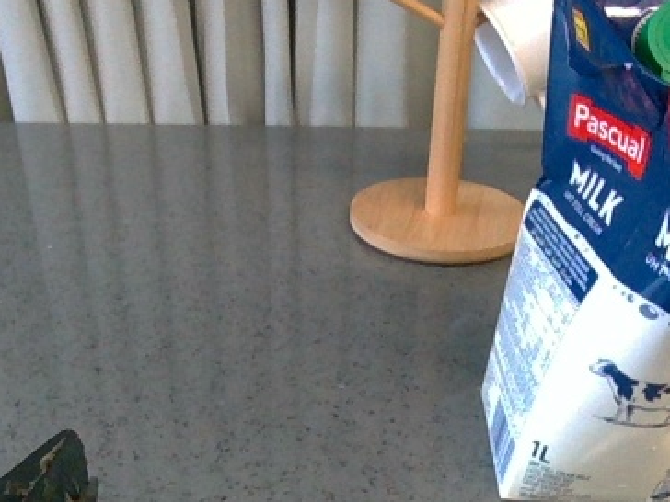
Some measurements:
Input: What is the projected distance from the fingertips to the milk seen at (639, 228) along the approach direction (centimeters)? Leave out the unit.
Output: 12.7
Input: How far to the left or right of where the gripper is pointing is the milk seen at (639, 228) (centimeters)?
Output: right by 9.1
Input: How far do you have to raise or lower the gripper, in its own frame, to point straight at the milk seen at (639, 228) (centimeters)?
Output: down by 2.8
